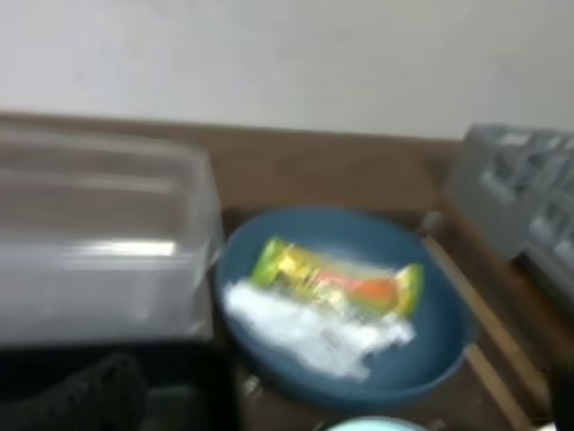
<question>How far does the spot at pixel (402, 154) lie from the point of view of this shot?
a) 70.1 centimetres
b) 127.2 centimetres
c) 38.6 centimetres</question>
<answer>a</answer>
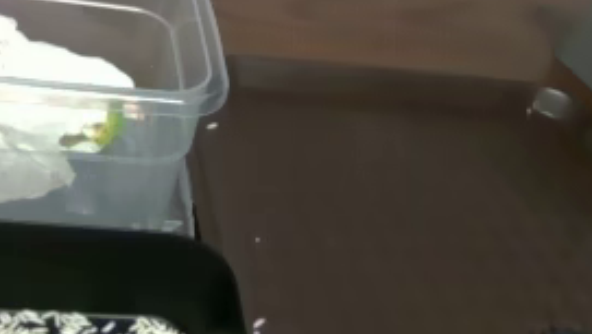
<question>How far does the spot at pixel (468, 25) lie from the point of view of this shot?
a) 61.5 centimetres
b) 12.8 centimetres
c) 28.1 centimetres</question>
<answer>a</answer>
